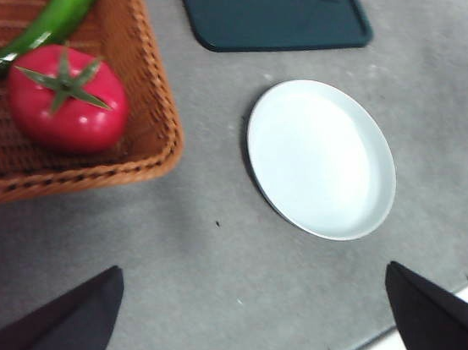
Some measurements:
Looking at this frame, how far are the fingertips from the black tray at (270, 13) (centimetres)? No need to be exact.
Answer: 43 cm.
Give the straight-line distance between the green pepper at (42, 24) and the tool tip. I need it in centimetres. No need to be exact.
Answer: 31 cm.
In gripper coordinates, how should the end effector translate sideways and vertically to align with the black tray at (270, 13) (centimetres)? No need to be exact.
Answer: Right: 2 cm, up: 10 cm.
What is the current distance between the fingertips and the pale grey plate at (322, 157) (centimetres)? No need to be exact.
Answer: 33 cm.
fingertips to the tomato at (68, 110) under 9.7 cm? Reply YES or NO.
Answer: NO.
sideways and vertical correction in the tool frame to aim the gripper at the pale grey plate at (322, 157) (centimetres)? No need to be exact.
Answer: Right: 8 cm, down: 6 cm.
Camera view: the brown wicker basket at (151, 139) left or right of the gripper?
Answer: Left.
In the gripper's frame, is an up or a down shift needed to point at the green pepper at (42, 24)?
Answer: Up.
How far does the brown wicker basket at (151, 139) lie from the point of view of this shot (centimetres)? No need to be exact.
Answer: 32 cm.
